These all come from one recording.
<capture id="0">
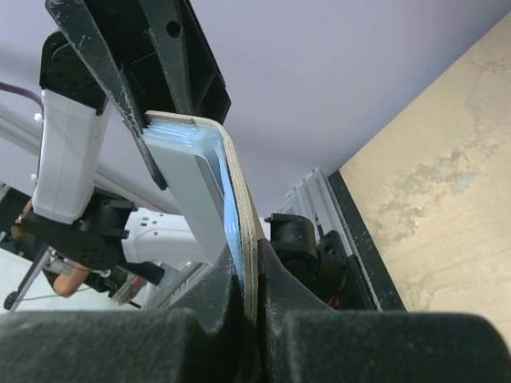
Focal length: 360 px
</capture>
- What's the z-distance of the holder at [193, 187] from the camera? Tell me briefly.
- 173 millimeters, roughly.
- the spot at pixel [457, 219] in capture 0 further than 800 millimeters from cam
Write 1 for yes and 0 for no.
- 0
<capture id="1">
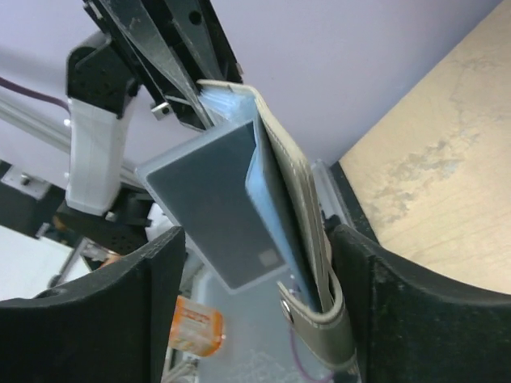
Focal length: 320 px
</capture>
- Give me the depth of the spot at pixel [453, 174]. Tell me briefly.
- It's roughly 452 millimeters from the lens.
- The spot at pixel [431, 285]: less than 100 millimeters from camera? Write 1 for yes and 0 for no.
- 1
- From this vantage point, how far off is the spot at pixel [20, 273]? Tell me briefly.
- Maybe 2452 millimeters.
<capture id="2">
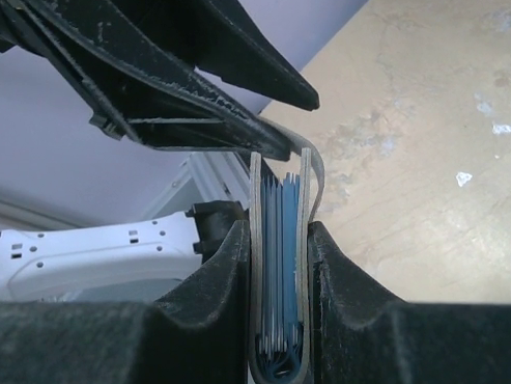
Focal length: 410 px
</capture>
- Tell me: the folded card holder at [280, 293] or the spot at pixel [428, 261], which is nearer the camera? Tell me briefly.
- The folded card holder at [280, 293] is closest.
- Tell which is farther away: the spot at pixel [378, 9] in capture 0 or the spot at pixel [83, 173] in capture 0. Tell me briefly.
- The spot at pixel [378, 9] in capture 0 is farther.
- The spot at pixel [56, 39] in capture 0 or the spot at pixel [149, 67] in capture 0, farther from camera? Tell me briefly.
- the spot at pixel [56, 39] in capture 0
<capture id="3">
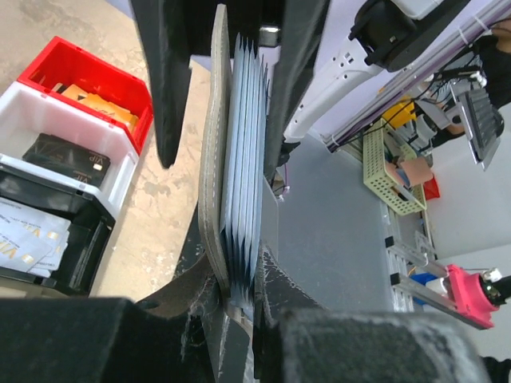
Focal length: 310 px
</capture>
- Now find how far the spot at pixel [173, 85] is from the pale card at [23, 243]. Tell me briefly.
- My estimate is 357 millimeters.
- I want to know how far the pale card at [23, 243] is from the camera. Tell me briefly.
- Roughly 369 millimeters from the viewpoint.
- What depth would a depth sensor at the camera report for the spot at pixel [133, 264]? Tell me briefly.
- The depth is 455 millimeters.
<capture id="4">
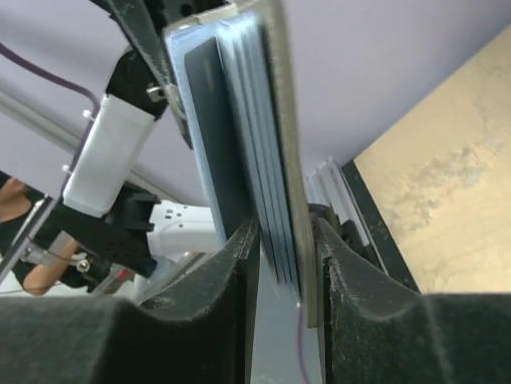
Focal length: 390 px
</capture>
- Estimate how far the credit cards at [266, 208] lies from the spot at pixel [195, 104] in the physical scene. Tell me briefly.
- Just about 42 millimeters.
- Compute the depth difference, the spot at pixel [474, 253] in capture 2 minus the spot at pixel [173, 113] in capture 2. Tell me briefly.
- It's 219 millimeters farther away.
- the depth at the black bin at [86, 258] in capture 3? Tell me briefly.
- 381 millimeters or so.
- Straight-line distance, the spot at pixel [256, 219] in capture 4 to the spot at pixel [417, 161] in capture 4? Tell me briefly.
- About 575 millimeters.
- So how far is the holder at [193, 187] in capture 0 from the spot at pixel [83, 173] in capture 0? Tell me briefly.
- It's about 276 millimeters.
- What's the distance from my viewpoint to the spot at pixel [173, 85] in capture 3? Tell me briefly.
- Somewhere near 134 millimeters.
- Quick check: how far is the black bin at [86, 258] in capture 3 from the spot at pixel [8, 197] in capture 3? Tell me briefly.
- About 124 millimeters.
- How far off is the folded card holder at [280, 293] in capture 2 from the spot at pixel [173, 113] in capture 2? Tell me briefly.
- ~109 millimeters
